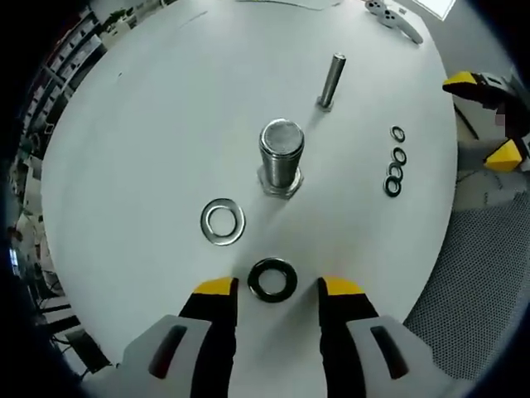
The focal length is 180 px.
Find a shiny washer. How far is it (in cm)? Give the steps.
Position in the image: (218, 203)
Endpoints: (223, 198), (223, 245)
Size in the image = 245 - 198 = 47 px
Real size ≈ 3.7 cm
Distance from the camera = focal length · real size / size in the image = 180 · 3.7 / 47 = 14.2 cm
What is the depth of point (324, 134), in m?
0.14
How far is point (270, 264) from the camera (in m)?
0.12
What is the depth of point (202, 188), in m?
0.14
